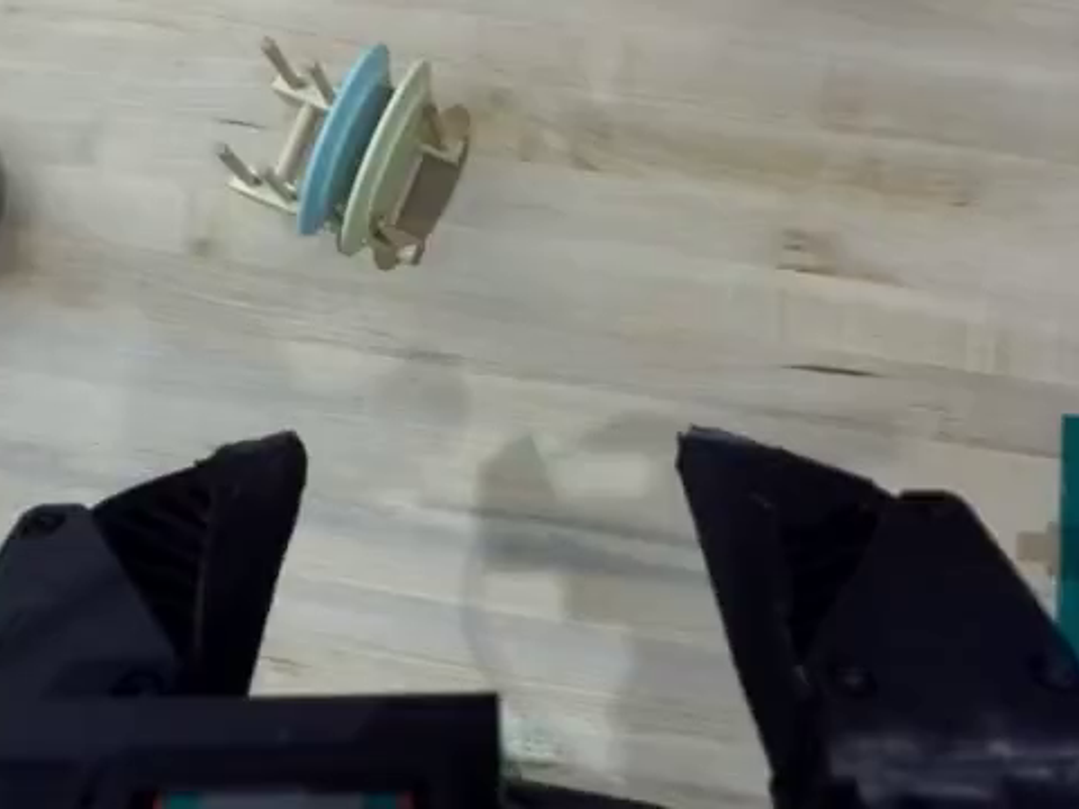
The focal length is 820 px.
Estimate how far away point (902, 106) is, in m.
0.513
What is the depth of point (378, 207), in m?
0.448
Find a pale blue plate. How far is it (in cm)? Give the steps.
Pixel: (365, 93)
Opposite edges: (303, 234), (384, 46)
Span in the image = sqrt((384 - 303)^2 + (234 - 46)^2) = 205 px
Real span: about 10.7 cm
Distance from the camera = focal length * real span / span in the image = 820 * 10.7 / 205 = 42.8 cm
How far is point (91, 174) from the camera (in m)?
0.539
